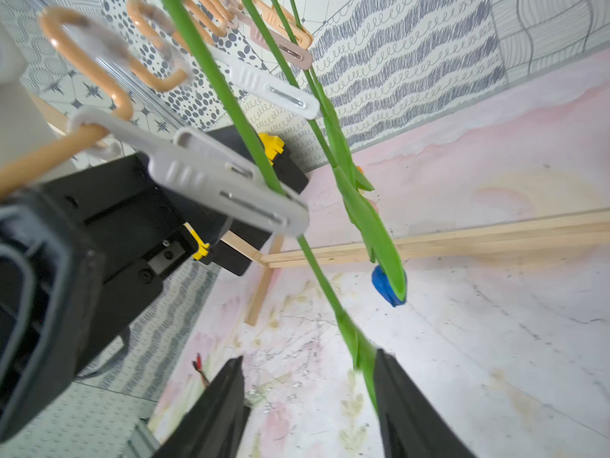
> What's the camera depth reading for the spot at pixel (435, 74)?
roughly 50.1 cm
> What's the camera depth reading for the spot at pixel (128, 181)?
roughly 13.9 cm
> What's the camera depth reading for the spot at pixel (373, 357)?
roughly 11.5 cm
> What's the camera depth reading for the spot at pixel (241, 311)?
roughly 63.0 cm
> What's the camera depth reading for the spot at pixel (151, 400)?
roughly 69.9 cm
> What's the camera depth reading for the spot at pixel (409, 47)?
roughly 47.6 cm
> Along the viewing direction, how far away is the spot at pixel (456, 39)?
roughly 44.6 cm
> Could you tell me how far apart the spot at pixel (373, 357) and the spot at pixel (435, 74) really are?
roughly 56.2 cm
